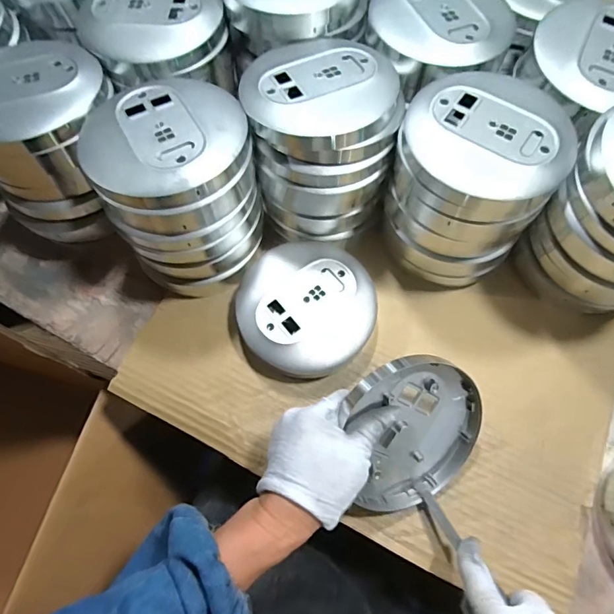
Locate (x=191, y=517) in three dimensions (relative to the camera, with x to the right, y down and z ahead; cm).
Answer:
(-7.9, 14.5, 29.6)

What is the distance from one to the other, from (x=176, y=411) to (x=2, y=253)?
27.2cm

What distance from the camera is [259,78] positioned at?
36.8 cm

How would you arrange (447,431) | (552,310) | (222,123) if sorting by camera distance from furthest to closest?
1. (552,310)
2. (447,431)
3. (222,123)

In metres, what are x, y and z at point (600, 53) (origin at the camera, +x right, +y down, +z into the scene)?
(0.258, -0.223, 0.379)

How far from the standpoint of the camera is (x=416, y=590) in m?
0.437

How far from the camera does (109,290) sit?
465 millimetres

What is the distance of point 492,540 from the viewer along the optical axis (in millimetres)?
368

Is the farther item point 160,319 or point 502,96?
point 160,319

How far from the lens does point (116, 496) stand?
0.519 m

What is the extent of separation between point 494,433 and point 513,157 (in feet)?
0.793

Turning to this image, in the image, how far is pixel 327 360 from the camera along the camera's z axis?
401 millimetres

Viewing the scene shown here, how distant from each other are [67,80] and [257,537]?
399mm

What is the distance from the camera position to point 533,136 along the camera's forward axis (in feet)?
1.116

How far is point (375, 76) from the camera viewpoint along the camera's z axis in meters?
0.366

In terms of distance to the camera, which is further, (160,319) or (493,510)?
(160,319)

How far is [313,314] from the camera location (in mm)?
412

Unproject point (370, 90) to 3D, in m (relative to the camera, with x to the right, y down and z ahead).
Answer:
(0.053, -0.182, 0.362)

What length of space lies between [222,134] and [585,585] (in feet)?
1.562

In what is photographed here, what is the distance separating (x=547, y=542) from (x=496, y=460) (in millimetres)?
73

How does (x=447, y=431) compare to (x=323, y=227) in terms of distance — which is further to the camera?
(x=323, y=227)

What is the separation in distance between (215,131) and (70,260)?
0.243 m

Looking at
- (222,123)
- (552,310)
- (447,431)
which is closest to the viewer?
(222,123)
